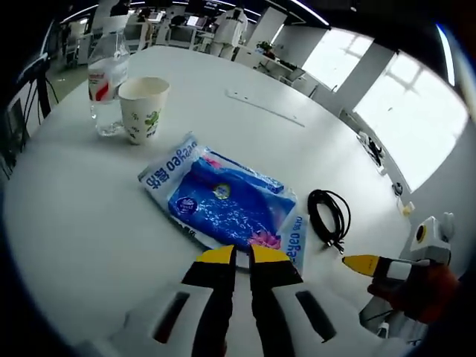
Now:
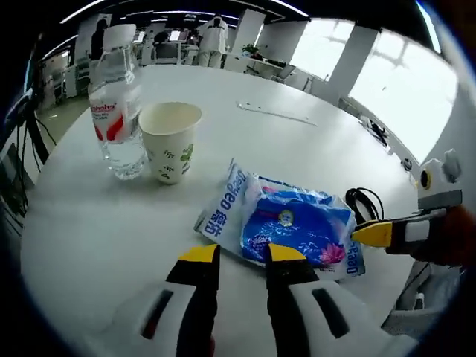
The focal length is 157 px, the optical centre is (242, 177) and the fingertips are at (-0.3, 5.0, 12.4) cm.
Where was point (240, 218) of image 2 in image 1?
[179, 180]
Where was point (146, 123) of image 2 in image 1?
[124, 90]
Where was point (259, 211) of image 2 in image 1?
[195, 177]
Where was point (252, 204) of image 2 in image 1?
[188, 168]
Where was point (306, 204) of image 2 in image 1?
[245, 182]
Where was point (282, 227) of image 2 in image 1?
[216, 199]
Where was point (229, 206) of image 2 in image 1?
[173, 168]
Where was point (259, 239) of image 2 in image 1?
[187, 201]
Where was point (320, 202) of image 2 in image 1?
[270, 189]
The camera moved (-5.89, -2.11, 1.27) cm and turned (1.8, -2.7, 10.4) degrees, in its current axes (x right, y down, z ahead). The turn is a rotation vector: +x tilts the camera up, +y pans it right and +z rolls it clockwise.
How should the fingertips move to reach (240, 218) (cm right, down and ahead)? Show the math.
Match in image 1: (179, 180)
Lens distortion: small
Corrected for the turn = (179, 180) rotated by (-1.8, 2.7, -10.4) degrees = (189, 195)
Parallax in x = 189 - 240 = -51 px
Pixels from centre = 189 - 242 = -53 px
Depth = (focal length · move right - pixels from centre · move ahead) / parallax = (157 · (-5.89) - (-53) · 1.27) / (-51) = (-924.73 - (-67.31)) / (-51) = -857.42 / (-51) = 16.8 cm
Right of the camera = (x - centre x) · depth / focal length = (240 - 242) · 16.8 / 157 = -0.2 cm
Down from the camera = (y - centre y) · depth / focal length = (218 - 177) · 16.8 / 157 = 4.4 cm
From the fingertips = (right, down, depth) - fingertips = (-0.2, 4.4, 16.8) - (-0.3, 5.0, 12.4) = (0.1, -0.6, 4.4) cm
Between the fingers? no
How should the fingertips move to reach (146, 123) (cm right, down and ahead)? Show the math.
Match in image 1: (124, 90)
Lens distortion: too large to triangulate
Depth ≈ 13.6 cm
Right of the camera ≈ -10.2 cm
Down from the camera ≈ -5.6 cm
From the fingertips = (right, down, depth) - fingertips = (-10.2, -5.6, 13.6) - (-0.3, 5.0, 12.4) = (-9.9, -10.6, 1.2) cm
Between the fingers? no
